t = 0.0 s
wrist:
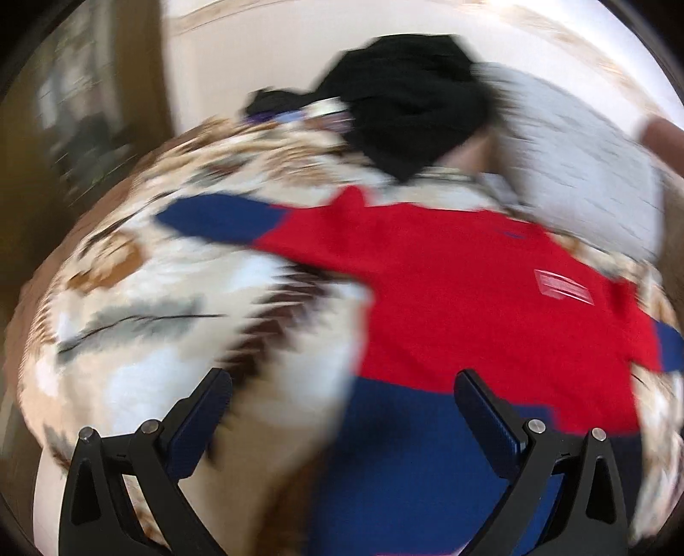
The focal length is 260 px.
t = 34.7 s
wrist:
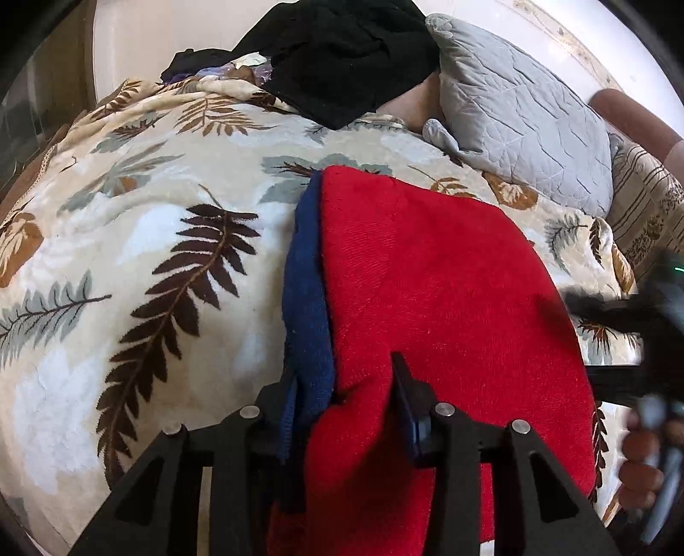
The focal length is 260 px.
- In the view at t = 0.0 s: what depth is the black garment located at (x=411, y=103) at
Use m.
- It's roughly 0.397 metres from the lens.
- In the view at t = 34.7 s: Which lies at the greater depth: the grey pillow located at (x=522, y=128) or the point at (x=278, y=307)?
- The grey pillow located at (x=522, y=128) sits farther back.
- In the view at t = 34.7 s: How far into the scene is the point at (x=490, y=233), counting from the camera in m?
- About 0.197 metres from the camera.
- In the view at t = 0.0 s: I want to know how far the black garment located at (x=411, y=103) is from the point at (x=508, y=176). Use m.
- 0.230 metres
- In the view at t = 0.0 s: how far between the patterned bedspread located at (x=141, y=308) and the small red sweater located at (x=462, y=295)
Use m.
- Around 0.327 metres, point to point.
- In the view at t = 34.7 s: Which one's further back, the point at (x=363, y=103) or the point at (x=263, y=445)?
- The point at (x=363, y=103) is deeper.
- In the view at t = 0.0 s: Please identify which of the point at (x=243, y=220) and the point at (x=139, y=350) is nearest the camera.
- Closer: the point at (x=139, y=350)
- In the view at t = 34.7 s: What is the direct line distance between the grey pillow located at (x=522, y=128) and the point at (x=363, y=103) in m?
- 0.288 metres
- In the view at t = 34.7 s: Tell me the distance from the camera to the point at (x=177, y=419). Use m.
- Close to 0.103 metres.
